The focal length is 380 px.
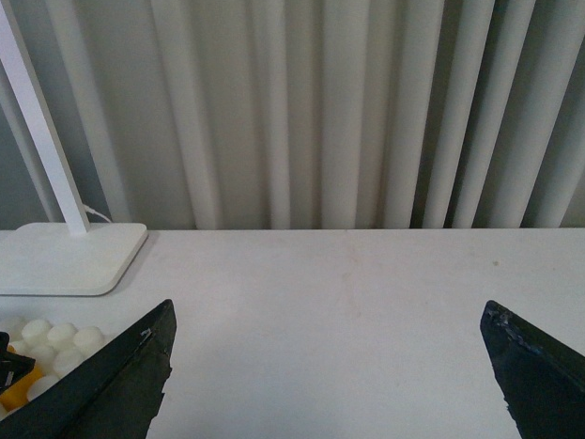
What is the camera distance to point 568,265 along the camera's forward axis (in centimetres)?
54.8

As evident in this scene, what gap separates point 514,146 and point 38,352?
2.248 ft

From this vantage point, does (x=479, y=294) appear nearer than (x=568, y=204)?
Yes

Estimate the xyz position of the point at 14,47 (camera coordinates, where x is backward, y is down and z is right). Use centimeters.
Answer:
(-42.8, -19.8, -32.0)

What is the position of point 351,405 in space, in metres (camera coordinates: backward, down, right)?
(-0.354, 0.178, 0.057)

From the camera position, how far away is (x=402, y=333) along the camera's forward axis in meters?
0.436

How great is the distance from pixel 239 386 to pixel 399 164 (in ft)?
1.354

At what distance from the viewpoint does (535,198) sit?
640 mm

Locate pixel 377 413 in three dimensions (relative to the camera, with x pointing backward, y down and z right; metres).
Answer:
(-0.347, 0.182, 0.080)

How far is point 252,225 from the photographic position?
0.709 metres

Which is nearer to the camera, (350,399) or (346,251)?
(350,399)

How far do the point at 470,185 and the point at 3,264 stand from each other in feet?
2.364

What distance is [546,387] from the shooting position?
3.02 inches

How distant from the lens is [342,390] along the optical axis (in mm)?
369

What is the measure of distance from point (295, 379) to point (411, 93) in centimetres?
41.7

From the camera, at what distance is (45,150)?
500 millimetres

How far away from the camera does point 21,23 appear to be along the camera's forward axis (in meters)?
0.527

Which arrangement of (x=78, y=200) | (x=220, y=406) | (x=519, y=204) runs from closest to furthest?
(x=220, y=406) → (x=78, y=200) → (x=519, y=204)

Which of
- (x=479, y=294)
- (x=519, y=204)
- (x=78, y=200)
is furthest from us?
(x=519, y=204)

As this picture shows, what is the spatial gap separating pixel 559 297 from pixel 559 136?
0.255 metres

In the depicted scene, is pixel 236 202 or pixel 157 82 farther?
pixel 236 202

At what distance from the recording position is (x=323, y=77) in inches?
21.57

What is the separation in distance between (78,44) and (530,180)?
705 mm
